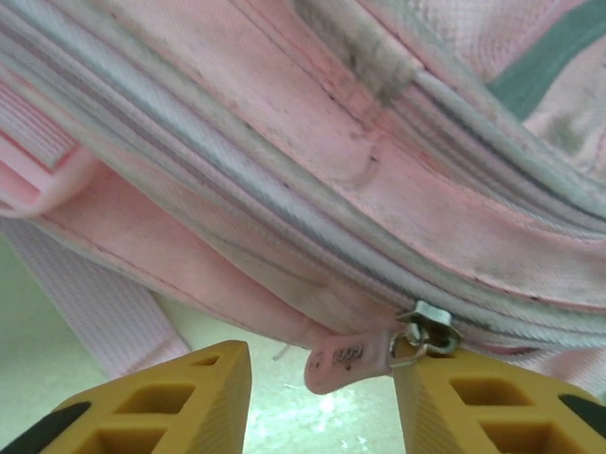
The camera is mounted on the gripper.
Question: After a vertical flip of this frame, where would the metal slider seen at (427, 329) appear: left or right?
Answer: Right

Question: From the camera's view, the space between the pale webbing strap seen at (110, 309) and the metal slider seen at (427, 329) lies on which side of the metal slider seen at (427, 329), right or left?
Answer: Left

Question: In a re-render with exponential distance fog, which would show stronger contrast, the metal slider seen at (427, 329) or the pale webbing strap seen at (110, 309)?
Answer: The metal slider

